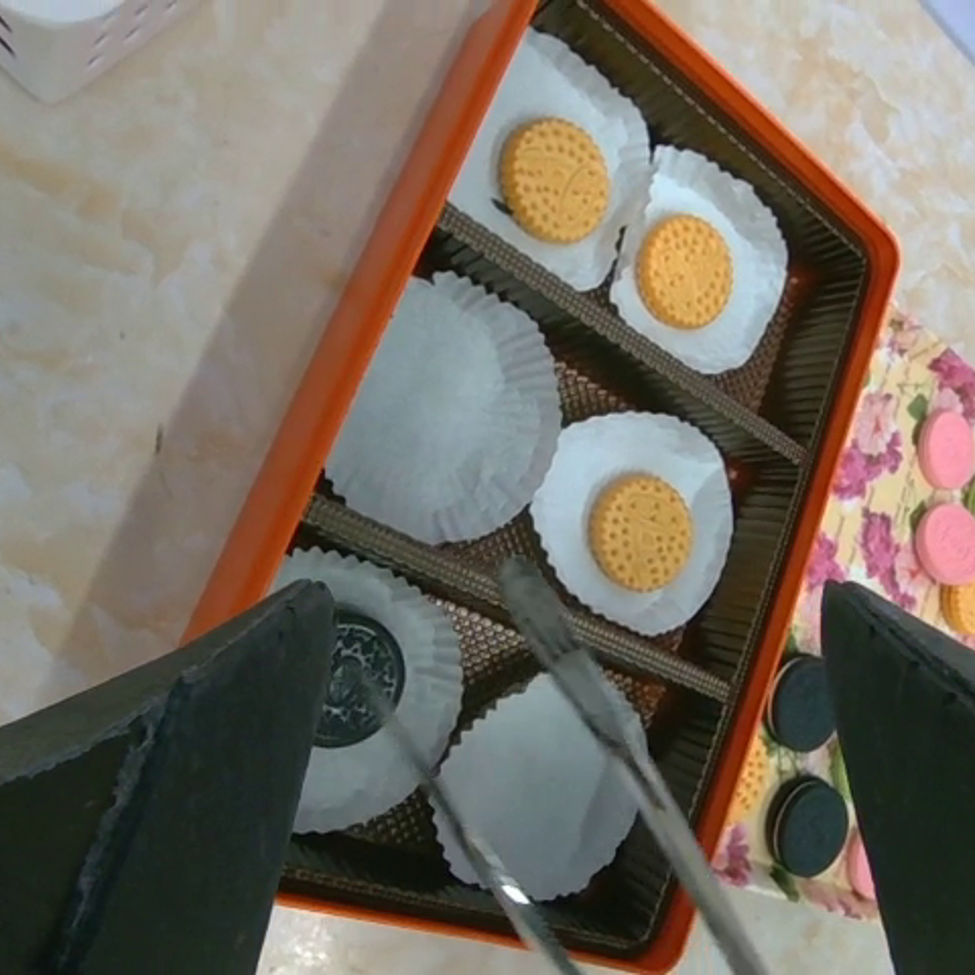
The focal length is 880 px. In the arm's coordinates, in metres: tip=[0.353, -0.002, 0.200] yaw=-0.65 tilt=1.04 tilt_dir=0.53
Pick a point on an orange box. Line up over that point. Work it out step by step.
Orange box: at (663, 72)
Where the gripper would land: (282, 567)
Gap right in the picture ≈ 0.125 m
Gap up in the picture ≈ 0.189 m
Picture right, in the arm's axes = (cos(yaw), sin(yaw)) = (cos(-0.65), sin(-0.65)) = (0.796, -0.605)
Picture up, in the arm's axes = (-sin(yaw), cos(yaw)) = (0.605, 0.796)
Move = gap right * picture right + gap up * picture up = 0.125 * (0.796, -0.605) + 0.189 * (0.605, 0.796) = (0.214, 0.075) m
Target = tip + move = (0.353, -0.002) + (0.214, 0.075) = (0.567, 0.073) m
Distance to move = sqrt(0.214^2 + 0.075^2) = 0.227 m
Lined up before moving (within 0.02 m)? 0.227 >= 0.02, so no
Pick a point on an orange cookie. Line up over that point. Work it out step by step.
Orange cookie: at (555, 181)
Where the gripper would land: (282, 567)
Gap right in the picture ≈ 0.095 m
Gap up in the picture ≈ 0.149 m
Picture right, in the arm's axes = (cos(yaw), sin(yaw)) = (cos(-0.65), sin(-0.65)) = (0.796, -0.605)
Picture up, in the arm's axes = (-sin(yaw), cos(yaw)) = (0.605, 0.796)
Move = gap right * picture right + gap up * picture up = 0.095 * (0.796, -0.605) + 0.149 * (0.605, 0.796) = (0.166, 0.061) m
Target = tip + move = (0.353, -0.002) + (0.166, 0.061) = (0.519, 0.059) m
Distance to move = sqrt(0.166^2 + 0.061^2) = 0.177 m
Lined up before moving (within 0.02 m)? 0.177 >= 0.02, so no
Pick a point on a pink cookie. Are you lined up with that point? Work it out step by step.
Pink cookie: at (949, 543)
Where the gripper would land: (282, 567)
Gap right in the picture ≈ 0.352 m
Gap up in the picture ≈ 0.008 m
Picture right, in the arm's axes = (cos(yaw), sin(yaw)) = (cos(-0.65), sin(-0.65)) = (0.796, -0.605)
Picture up, in the arm's axes = (-sin(yaw), cos(yaw)) = (0.605, 0.796)
Move = gap right * picture right + gap up * picture up = 0.352 * (0.796, -0.605) + 0.008 * (0.605, 0.796) = (0.285, -0.207) m
Target = tip + move = (0.353, -0.002) + (0.285, -0.207) = (0.638, -0.209) m
Distance to move = sqrt(0.285^2 + (-0.207)^2) = 0.352 m
Lined up (within 0.02 m)? 0.352 >= 0.02, so no
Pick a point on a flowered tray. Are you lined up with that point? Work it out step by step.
Flowered tray: at (927, 380)
Where the gripper would land: (282, 567)
Gap right in the picture ≈ 0.347 m
Gap up in the picture ≈ 0.098 m
Picture right, in the arm's axes = (cos(yaw), sin(yaw)) = (cos(-0.65), sin(-0.65)) = (0.796, -0.605)
Picture up, in the arm's axes = (-sin(yaw), cos(yaw)) = (0.605, 0.796)
Move = gap right * picture right + gap up * picture up = 0.347 * (0.796, -0.605) + 0.098 * (0.605, 0.796) = (0.336, -0.132) m
Target = tip + move = (0.353, -0.002) + (0.336, -0.132) = (0.689, -0.134) m
Distance to move = sqrt(0.336^2 + (-0.132)^2) = 0.361 m
Lined up (within 0.02 m)? 0.361 >= 0.02, so no
